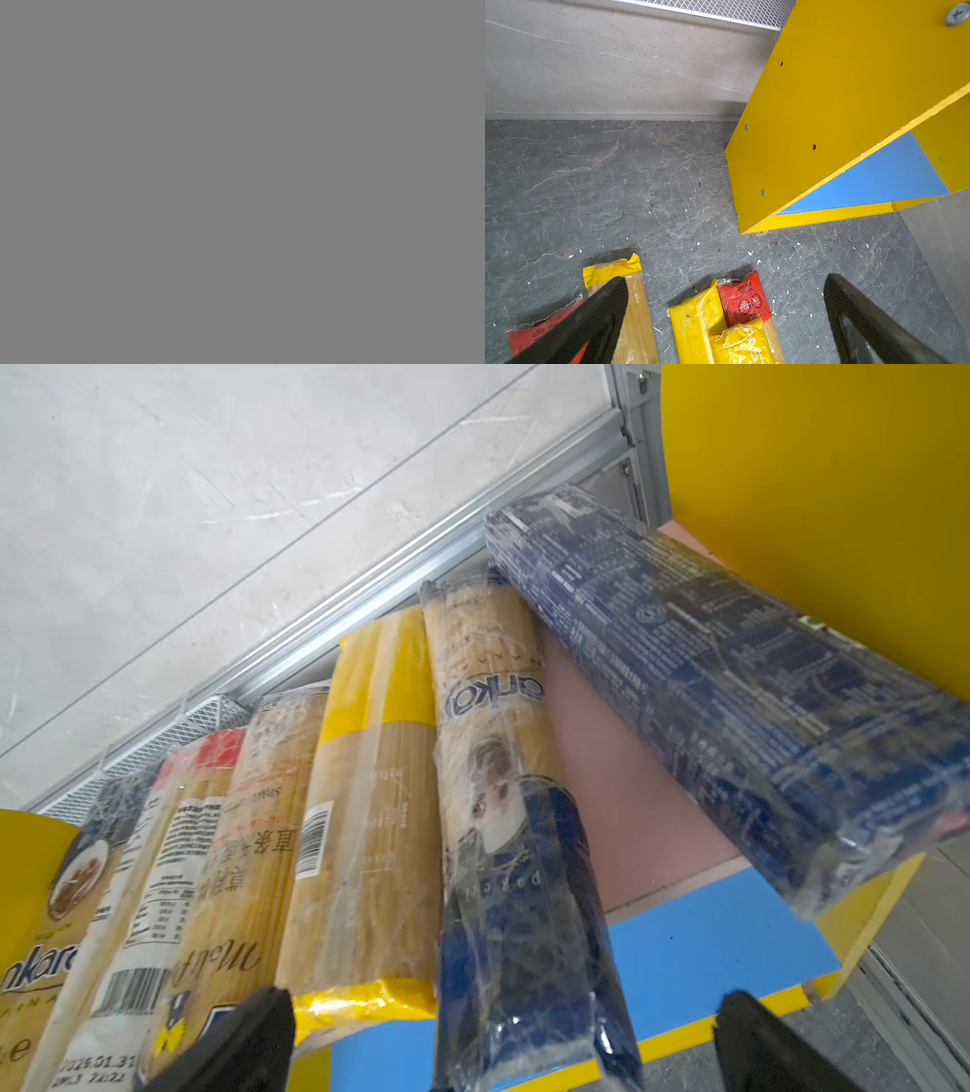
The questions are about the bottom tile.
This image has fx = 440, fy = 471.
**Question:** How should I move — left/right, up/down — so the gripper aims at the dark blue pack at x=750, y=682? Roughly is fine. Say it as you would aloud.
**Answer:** Right: eighty-two millimetres, then up: forty-three millimetres.

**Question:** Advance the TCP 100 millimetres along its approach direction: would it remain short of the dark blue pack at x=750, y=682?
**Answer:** No.

